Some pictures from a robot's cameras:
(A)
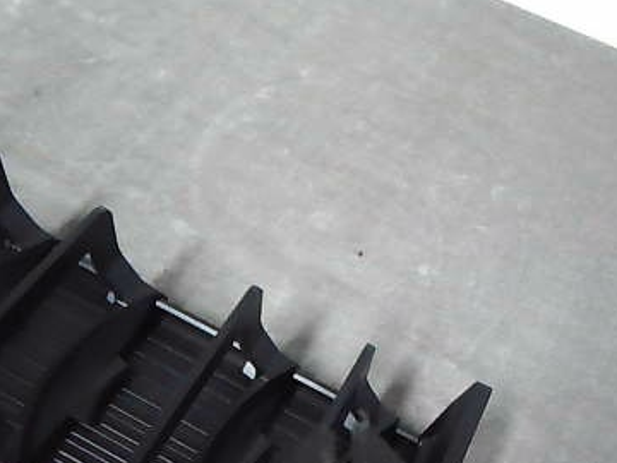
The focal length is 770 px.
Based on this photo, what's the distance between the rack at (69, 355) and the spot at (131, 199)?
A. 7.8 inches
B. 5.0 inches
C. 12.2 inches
B

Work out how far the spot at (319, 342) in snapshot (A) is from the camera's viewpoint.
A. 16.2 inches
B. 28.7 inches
A

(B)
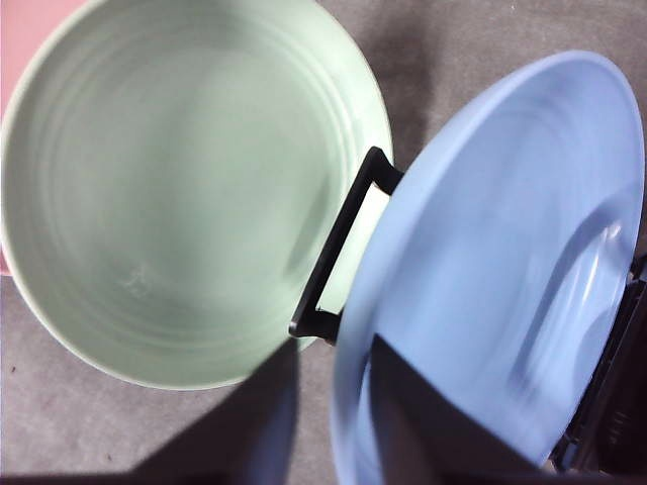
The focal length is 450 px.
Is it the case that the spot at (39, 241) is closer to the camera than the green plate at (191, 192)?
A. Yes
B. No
A

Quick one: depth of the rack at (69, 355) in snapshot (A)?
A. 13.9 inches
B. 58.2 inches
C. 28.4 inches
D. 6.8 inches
A

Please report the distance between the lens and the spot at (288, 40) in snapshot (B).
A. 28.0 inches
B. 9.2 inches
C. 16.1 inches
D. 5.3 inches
B

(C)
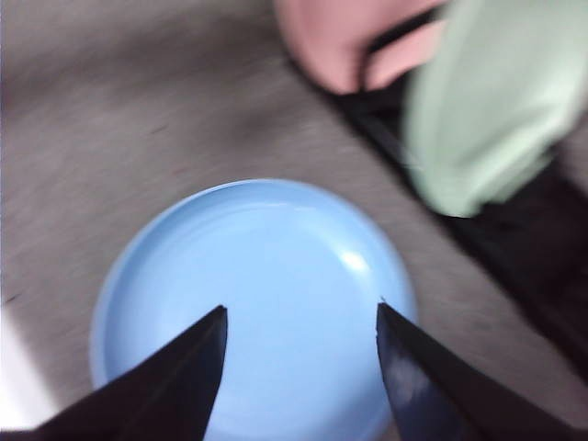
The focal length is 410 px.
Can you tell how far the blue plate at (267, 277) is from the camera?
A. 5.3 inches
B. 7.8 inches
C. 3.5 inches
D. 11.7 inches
D

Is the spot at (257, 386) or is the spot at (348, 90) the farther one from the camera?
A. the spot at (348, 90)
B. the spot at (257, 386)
A

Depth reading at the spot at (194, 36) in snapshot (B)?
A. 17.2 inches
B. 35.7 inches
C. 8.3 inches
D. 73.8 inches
C

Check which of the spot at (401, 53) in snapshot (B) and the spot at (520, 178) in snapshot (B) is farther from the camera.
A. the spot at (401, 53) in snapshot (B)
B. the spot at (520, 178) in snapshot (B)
A

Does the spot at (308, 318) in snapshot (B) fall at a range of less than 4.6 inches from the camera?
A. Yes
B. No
B

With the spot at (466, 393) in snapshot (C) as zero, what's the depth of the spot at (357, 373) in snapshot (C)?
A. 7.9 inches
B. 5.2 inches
A

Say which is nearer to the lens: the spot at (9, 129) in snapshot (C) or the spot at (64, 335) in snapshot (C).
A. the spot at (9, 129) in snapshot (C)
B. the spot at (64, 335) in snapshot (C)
B

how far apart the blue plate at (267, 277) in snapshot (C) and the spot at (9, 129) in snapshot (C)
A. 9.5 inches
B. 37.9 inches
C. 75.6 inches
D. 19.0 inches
A

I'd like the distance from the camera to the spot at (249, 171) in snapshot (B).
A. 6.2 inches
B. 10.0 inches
B

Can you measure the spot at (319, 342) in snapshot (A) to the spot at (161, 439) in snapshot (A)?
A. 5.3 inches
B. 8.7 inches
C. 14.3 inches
A

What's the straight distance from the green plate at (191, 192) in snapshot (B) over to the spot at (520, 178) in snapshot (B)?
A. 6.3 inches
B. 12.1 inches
A

